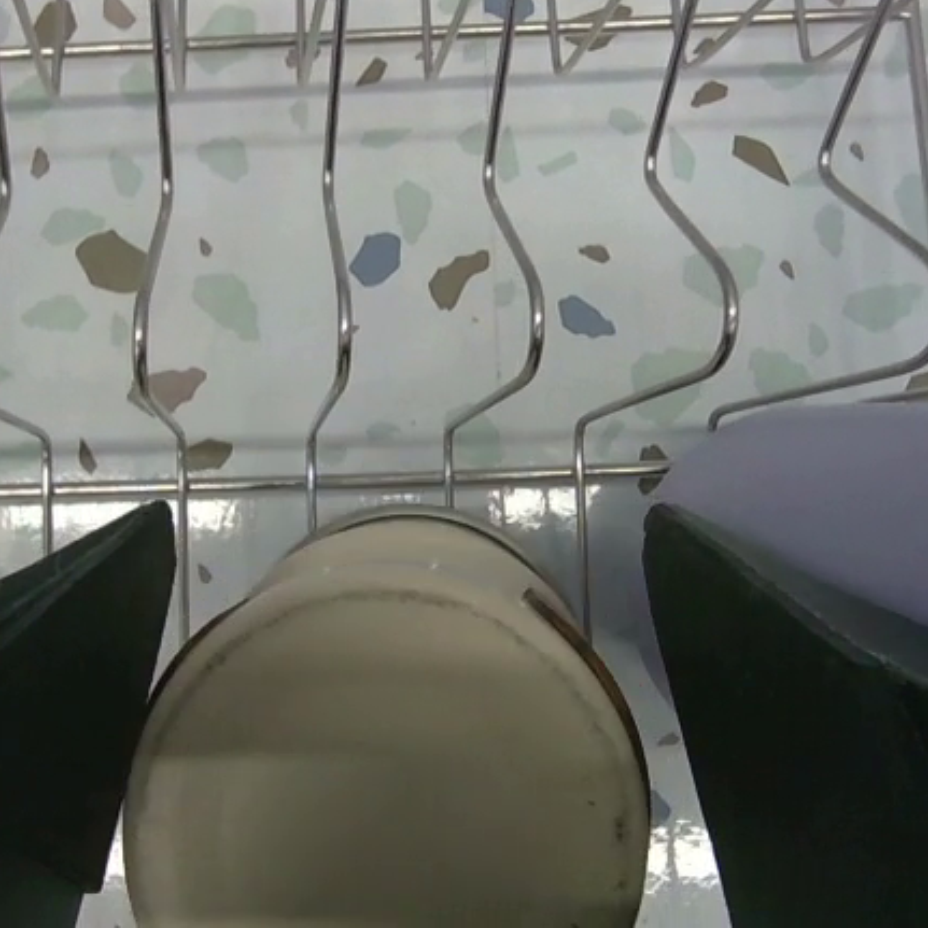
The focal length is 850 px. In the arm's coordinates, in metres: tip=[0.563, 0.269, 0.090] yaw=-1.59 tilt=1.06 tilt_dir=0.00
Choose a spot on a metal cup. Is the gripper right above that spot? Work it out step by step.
Metal cup: at (388, 756)
Spot straight below the gripper: (407, 525)
Gap right in the image ≈ 0.000 m
Gap up in the image ≈ -0.030 m
Image right, in the arm's axes = (cos(yaw), sin(yaw)) = (cos(-1.59), sin(-1.59)) = (-0.019, -1.000)
Image up, in the arm's axes = (-sin(yaw), cos(yaw)) = (1.000, -0.019)
Move = gap right * image right + gap up * image up = 0.000 * (-0.019, -1.000) + (-0.030) * (1.000, -0.019) = (-0.030, 0.001) m
Goal = tip + move = (0.563, 0.269) + (-0.030, 0.001) = (0.533, 0.270) m
Length of the move = sqrt((-0.030)^2 + 0.001^2) = 0.030 m
Lined up (within 0.02 m)? 0.030 >= 0.02, so no
